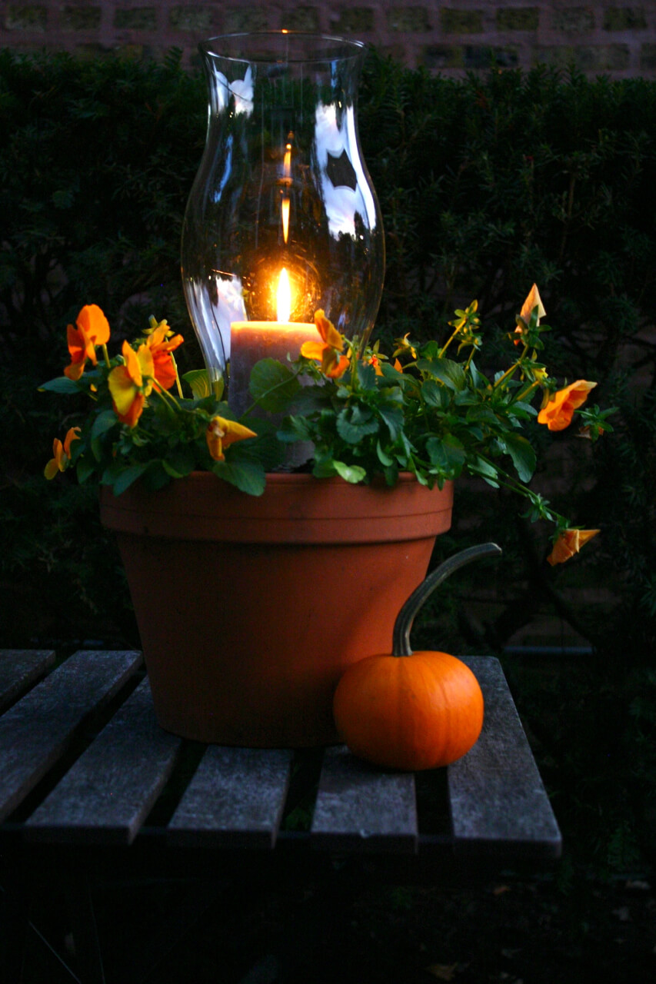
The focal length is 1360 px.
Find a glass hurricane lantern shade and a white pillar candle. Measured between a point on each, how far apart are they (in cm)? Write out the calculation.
Glass hurricane lantern shade: pixel (280, 203), depth ≈ 121.9 cm
White pillar candle: pixel (263, 344), depth ≈ 113.2 cm
Difference across the image ≈ 13.7 cm
Depth difference = 121.9 - 113.2 = 8.7 cm
Total distance = sqrt(difference across the image^2 + depth difference^2) = sqrt(13.7^2 + 8.7^2) = 16.2 cm
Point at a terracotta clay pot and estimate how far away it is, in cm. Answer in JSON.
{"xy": [266, 593], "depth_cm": 104.1}
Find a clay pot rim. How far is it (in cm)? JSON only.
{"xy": [281, 510], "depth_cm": 102.1}
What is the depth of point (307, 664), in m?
1.06
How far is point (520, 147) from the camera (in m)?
1.65
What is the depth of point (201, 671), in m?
1.06
